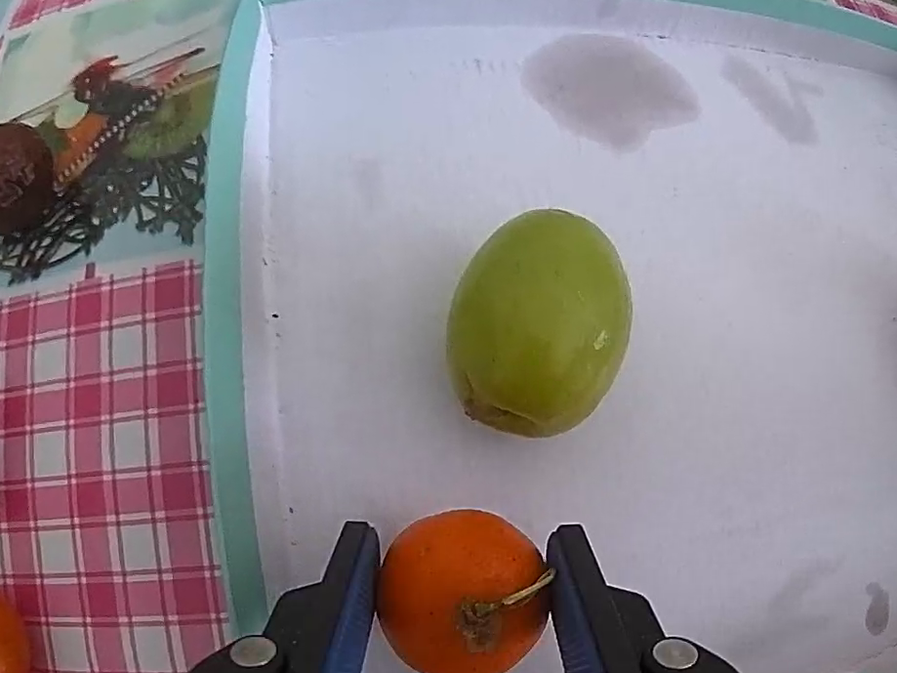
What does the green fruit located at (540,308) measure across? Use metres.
About 0.036 metres across.
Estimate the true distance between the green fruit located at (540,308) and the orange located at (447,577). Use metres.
Around 0.053 metres, point to point.
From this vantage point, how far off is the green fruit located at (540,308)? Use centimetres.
Approximately 11.3 centimetres.
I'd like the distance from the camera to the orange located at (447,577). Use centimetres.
I'd estimate 10.0 centimetres.
